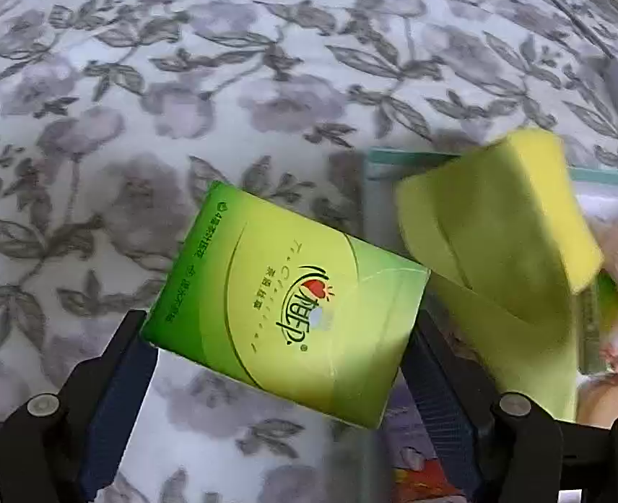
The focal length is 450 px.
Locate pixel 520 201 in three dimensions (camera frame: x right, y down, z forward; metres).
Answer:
(0.107, -0.022, 0.205)

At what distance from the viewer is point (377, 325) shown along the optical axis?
0.11 metres

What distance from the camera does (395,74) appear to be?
12.75 inches

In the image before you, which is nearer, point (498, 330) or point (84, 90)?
point (498, 330)

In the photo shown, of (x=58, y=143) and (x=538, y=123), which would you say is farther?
(x=538, y=123)

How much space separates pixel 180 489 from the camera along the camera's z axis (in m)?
0.20

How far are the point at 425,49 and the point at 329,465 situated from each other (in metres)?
0.32

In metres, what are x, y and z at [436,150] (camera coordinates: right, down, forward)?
(0.091, -0.069, 0.299)

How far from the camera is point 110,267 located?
247 millimetres

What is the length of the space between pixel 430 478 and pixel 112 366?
6.37 inches

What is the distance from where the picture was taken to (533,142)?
222mm

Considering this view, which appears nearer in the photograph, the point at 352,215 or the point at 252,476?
the point at 252,476

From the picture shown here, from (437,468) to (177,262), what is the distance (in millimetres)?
161

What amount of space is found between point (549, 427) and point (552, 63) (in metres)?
0.39

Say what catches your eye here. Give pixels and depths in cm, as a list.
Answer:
- green tissue pack (287, 307): 10.6 cm

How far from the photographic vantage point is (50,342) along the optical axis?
225 mm

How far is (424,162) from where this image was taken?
261mm

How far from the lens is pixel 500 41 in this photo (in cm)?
35.2
